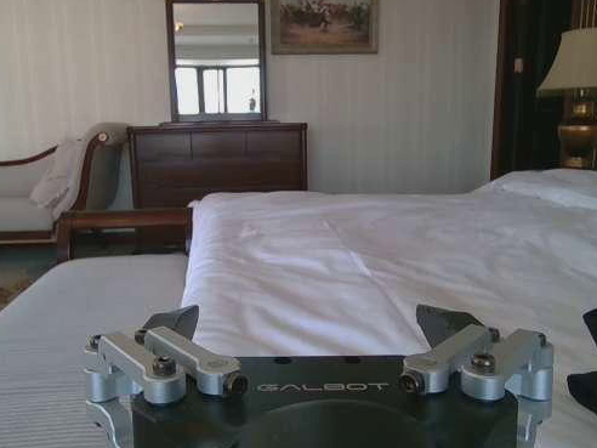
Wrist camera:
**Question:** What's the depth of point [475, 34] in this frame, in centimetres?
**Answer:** around 367.3 cm

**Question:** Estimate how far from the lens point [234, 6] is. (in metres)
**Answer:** around 3.357 m

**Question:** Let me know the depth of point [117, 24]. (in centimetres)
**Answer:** around 332.7 cm

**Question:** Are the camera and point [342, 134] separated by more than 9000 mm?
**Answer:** no

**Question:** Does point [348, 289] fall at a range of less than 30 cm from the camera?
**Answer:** no

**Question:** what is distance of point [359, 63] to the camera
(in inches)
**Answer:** around 141.9 in

